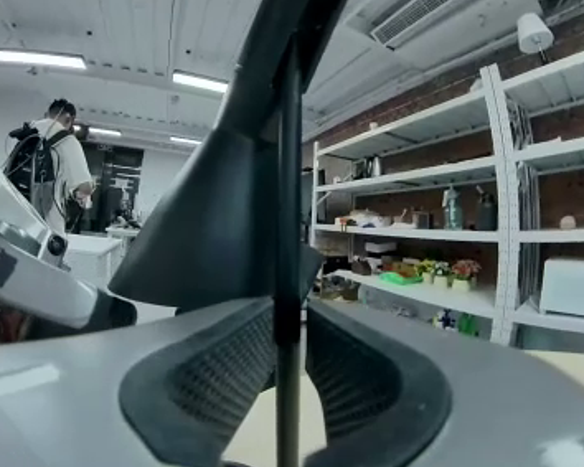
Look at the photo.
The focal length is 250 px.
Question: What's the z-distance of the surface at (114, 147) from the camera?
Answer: 4.11 meters.

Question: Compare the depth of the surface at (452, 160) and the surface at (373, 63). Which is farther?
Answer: The surface at (373, 63).

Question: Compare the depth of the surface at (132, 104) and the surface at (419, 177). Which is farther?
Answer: The surface at (132, 104).

